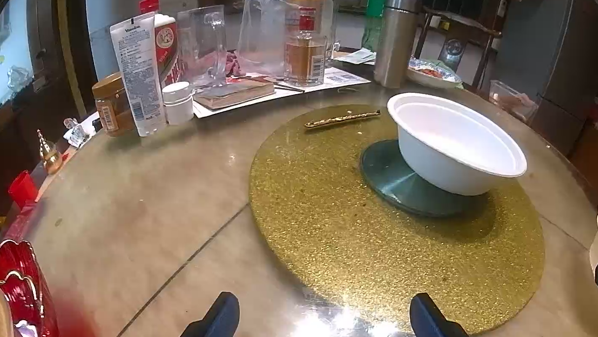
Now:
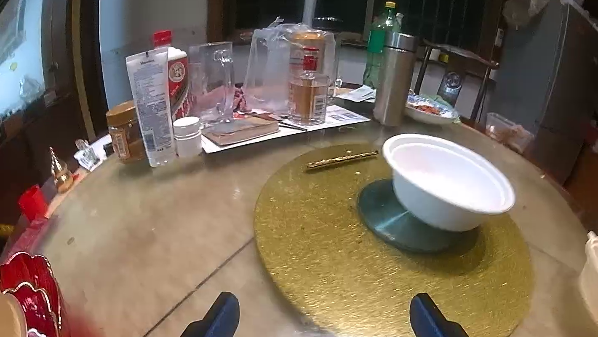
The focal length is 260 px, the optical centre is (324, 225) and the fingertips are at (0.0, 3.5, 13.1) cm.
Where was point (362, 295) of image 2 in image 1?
[369, 262]
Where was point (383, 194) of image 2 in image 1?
[387, 154]
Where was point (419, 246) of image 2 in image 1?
[427, 210]
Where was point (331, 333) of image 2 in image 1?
[335, 306]
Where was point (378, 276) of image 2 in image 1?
[385, 242]
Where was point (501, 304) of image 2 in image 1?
[512, 276]
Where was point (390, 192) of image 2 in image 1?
[395, 152]
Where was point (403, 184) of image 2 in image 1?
[410, 143]
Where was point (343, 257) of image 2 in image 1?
[346, 221]
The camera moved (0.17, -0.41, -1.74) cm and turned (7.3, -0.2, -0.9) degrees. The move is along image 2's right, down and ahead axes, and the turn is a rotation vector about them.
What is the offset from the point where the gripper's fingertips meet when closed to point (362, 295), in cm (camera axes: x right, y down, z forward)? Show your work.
Same point in image 1: (369, 262)
Lens distortion: small
Corrected for the turn = (369, 262) rotated by (-7.3, 0.2, 0.9) degrees = (370, 297)
Disparity in x = 370 - 362 = 8 px, too small to triangulate
Estimated depth: about 19.0 cm
Right of the camera: about 2.9 cm
Down from the camera: about 5.3 cm
Offset = (right, down, depth) - fingertips = (2.9, 5.3, 19.0) - (0.0, 3.5, 13.1) = (2.9, 1.8, 5.9) cm
Between the fingers? no
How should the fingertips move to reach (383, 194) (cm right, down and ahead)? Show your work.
Same point in image 1: (387, 154)
Lens distortion: small
Corrected for the turn = (387, 154) rotated by (-7.3, 0.2, 0.9) degrees = (387, 190)
Disparity in x = 387 - 383 = 4 px, too small to triangulate
Estimated depth: about 28.0 cm
Right of the camera: about 6.5 cm
Down from the camera: about -3.4 cm
Offset = (right, down, depth) - fingertips = (6.5, -3.4, 28.0) - (0.0, 3.5, 13.1) = (6.5, -6.9, 14.9) cm
Between the fingers? no
